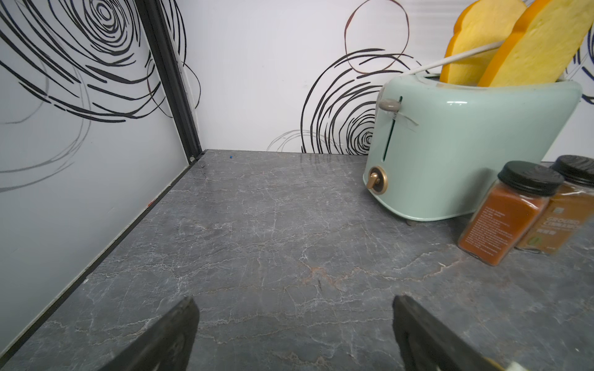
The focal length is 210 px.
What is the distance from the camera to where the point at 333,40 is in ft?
1.28

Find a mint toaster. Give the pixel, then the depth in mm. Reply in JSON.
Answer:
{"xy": [466, 144], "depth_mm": 217}

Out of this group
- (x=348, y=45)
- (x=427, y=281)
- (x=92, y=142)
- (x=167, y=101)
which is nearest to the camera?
(x=427, y=281)

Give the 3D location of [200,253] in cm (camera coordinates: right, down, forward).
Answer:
(-11.7, 7.6, 25.7)

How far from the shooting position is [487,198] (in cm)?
21.7

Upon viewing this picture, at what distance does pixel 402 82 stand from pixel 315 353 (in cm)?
27.5

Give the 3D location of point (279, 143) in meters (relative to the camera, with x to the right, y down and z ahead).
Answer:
(-0.038, -0.098, 0.502)

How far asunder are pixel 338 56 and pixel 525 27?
0.869ft

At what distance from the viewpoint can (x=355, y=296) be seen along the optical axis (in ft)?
0.70

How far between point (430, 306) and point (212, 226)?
0.27 meters

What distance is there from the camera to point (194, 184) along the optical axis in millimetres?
375

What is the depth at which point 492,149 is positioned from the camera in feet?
0.74

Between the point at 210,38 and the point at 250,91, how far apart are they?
0.11 meters

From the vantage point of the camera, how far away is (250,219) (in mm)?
302

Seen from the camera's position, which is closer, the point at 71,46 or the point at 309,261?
the point at 309,261

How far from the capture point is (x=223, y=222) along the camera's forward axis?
298mm

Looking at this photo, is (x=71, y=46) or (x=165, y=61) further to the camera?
(x=165, y=61)

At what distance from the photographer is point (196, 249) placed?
26.1cm
